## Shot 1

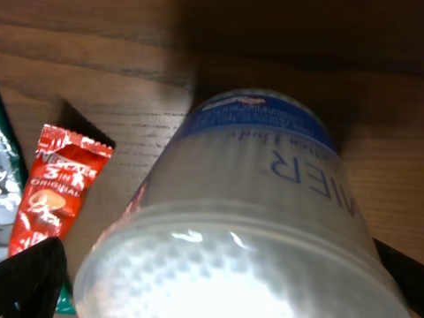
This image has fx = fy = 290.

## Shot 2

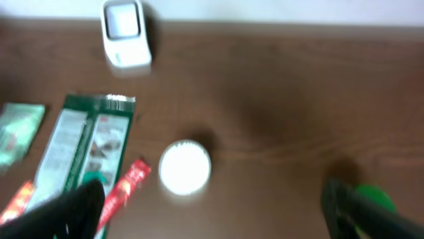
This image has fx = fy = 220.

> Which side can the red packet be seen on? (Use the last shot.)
left
